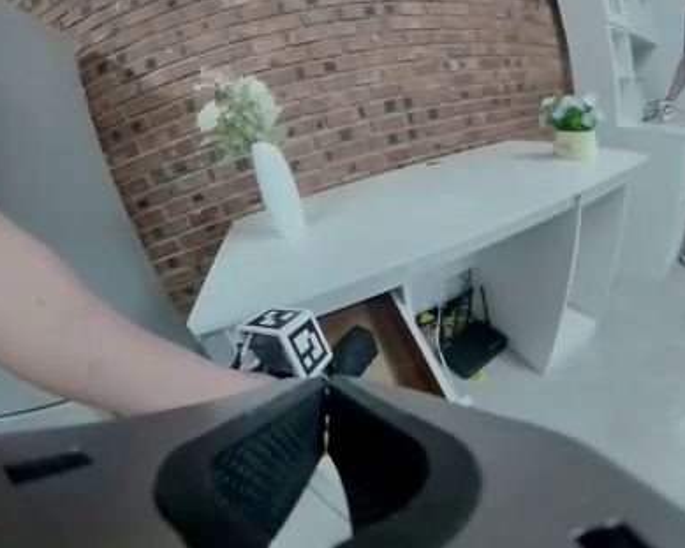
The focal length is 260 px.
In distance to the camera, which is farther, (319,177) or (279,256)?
(319,177)

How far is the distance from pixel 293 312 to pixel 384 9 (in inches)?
41.49

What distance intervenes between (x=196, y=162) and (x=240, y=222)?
24.9 centimetres

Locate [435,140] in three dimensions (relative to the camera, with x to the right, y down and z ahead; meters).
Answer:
(0.375, -0.520, 0.944)

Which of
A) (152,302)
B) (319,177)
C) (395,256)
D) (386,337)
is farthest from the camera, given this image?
(319,177)

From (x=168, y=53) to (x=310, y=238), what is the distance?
2.489 feet

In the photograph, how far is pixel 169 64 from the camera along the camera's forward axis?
57.7cm

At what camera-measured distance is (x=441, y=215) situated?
18.99 inches

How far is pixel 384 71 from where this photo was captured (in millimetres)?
777

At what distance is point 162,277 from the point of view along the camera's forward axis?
86.3 centimetres

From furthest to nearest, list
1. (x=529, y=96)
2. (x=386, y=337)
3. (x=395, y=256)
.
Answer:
(x=529, y=96), (x=386, y=337), (x=395, y=256)

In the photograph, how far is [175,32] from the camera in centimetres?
53.4

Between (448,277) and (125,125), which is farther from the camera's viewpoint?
(448,277)

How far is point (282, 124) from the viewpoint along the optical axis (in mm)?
767

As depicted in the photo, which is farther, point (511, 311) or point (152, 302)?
point (511, 311)

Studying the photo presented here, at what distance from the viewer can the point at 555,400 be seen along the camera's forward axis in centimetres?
76.5

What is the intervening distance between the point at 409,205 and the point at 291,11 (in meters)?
0.748

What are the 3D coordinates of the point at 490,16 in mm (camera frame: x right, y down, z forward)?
(667, -1086, 764)

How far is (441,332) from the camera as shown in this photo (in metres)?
1.109

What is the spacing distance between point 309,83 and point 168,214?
0.644 m

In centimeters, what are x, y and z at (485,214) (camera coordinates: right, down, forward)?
(26.0, -10.4, 44.5)

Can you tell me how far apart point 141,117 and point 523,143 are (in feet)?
4.615

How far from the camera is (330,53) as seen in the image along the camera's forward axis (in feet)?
2.306
